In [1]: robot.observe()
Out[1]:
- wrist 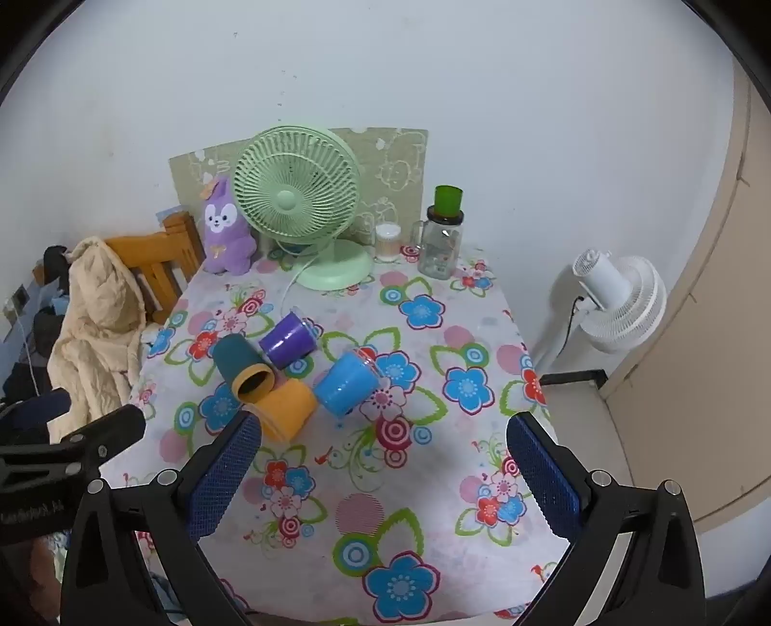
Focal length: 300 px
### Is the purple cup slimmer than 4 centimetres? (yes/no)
No.

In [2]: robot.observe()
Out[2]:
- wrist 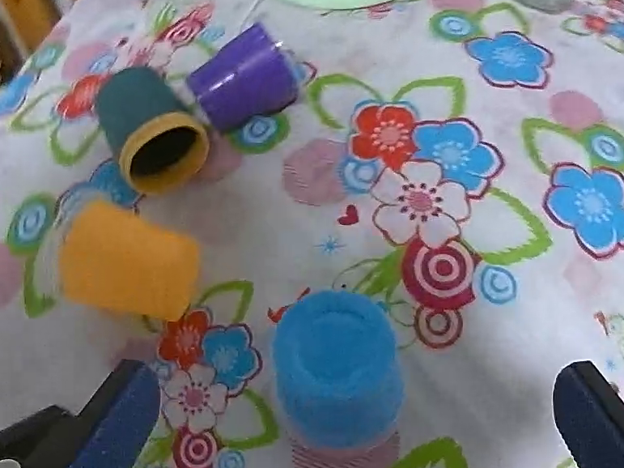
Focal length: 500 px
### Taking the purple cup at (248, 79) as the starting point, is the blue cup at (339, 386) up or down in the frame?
Down.

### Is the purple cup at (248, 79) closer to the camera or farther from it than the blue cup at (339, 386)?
Farther.

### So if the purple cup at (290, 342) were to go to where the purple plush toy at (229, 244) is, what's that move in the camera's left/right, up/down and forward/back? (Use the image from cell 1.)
Left: 20.1 centimetres, up: 20.5 centimetres and forward: 14.7 centimetres.

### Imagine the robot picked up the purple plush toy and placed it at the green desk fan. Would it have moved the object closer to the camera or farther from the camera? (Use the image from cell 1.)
Closer.

